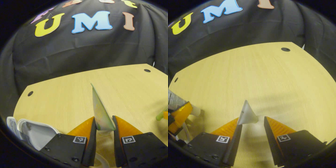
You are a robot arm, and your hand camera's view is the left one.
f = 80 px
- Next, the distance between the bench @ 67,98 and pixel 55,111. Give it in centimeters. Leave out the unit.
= 9
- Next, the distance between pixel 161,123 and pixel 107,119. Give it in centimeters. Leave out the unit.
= 24
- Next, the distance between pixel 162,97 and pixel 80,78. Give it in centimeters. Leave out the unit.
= 46
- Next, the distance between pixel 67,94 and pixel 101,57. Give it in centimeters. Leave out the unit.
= 47
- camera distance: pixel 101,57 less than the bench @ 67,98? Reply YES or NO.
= NO
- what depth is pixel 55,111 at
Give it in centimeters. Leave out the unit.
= 28
